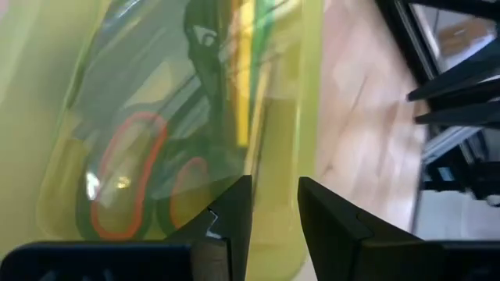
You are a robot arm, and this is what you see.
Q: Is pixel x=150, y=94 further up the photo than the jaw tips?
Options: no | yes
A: yes
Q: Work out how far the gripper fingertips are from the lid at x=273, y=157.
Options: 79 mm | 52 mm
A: 79 mm
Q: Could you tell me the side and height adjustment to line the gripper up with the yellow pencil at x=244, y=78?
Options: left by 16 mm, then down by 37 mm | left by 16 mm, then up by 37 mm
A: left by 16 mm, then up by 37 mm
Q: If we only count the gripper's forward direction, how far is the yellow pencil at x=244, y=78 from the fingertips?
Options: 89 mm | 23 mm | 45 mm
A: 89 mm
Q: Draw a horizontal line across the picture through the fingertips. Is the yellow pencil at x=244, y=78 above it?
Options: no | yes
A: yes
